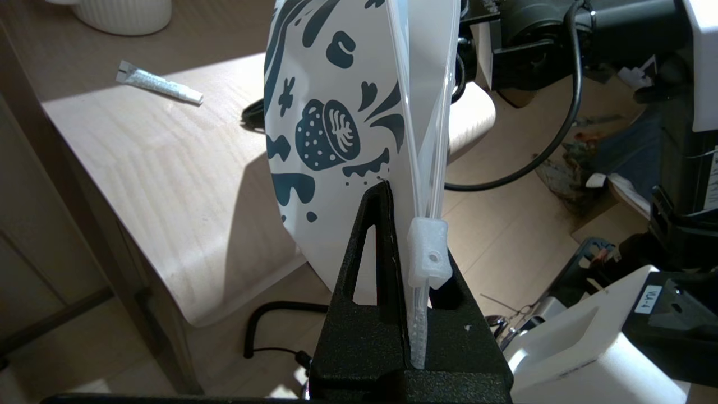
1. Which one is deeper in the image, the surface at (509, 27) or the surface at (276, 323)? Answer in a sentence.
It's the surface at (276, 323).
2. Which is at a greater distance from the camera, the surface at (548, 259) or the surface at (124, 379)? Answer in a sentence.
I'd go with the surface at (548, 259).
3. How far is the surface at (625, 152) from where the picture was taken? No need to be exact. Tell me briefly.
123 centimetres or so.
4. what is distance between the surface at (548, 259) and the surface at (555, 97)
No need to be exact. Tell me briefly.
About 122 centimetres.
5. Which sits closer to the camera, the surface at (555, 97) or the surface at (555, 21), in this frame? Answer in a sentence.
The surface at (555, 21) is closer to the camera.
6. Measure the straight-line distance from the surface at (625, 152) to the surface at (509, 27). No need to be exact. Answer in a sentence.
It's about 126 centimetres.
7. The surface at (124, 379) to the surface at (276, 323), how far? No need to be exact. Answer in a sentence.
The distance is about 36 centimetres.
